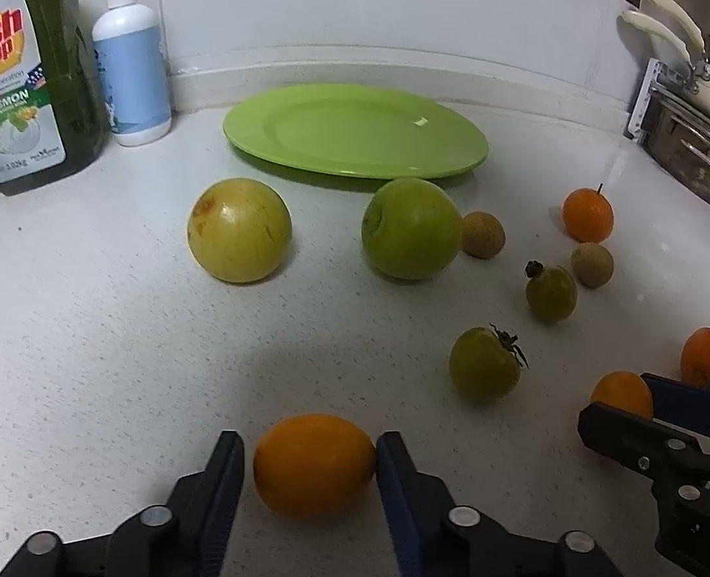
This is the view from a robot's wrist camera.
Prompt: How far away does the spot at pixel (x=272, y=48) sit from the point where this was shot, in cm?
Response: That's 37.5 cm.

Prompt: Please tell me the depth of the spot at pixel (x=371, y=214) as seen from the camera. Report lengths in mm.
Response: Estimated at 188 mm.

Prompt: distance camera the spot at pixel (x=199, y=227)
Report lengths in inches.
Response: Close to 6.5 in.

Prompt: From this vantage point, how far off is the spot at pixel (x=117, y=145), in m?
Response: That's 0.319 m.

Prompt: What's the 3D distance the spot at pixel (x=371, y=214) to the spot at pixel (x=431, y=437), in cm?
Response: About 10.4 cm apart.

